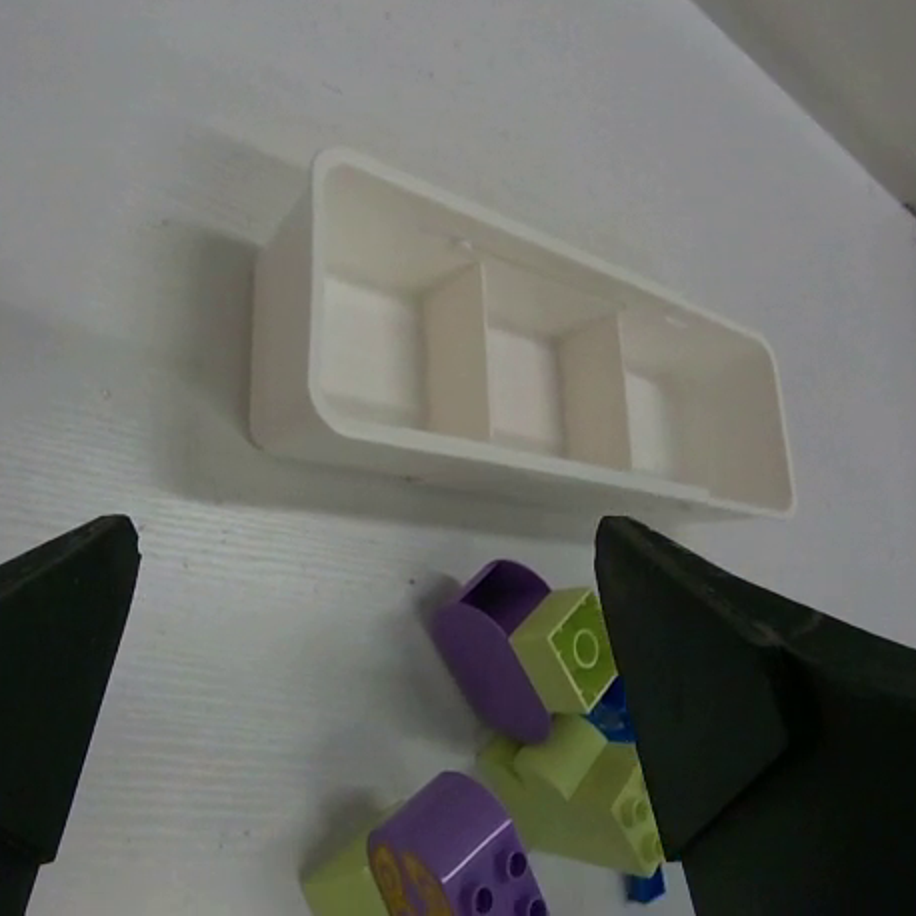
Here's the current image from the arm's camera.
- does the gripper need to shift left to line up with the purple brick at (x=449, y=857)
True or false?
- False
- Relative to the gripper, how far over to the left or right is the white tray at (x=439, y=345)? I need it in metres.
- 0.02 m right
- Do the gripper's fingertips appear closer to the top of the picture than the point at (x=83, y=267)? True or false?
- False
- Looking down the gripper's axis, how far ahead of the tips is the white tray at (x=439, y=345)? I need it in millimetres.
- 158 mm
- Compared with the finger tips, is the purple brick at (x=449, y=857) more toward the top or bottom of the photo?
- Bottom
